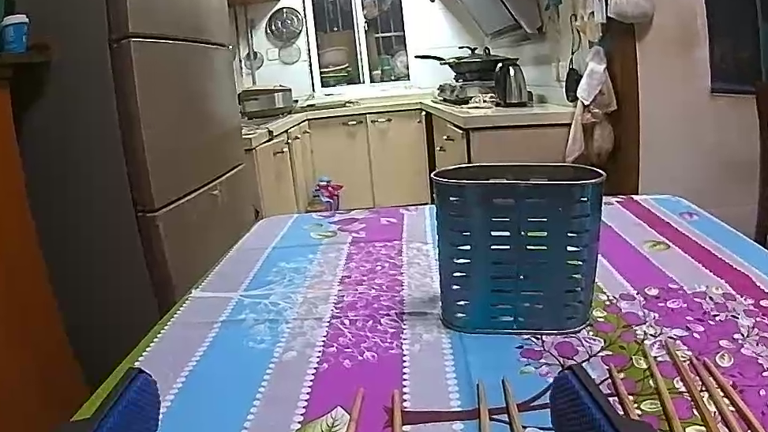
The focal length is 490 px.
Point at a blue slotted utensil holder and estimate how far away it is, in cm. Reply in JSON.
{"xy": [517, 249], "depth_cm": 39.9}
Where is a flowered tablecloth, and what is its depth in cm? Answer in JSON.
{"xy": [275, 322], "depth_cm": 49.5}
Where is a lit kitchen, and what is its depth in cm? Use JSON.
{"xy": [369, 69], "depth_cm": 361.7}
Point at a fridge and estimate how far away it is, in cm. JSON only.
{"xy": [164, 46], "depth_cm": 93.6}
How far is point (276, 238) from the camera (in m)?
0.755
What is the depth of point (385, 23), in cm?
351.9
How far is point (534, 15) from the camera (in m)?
2.193
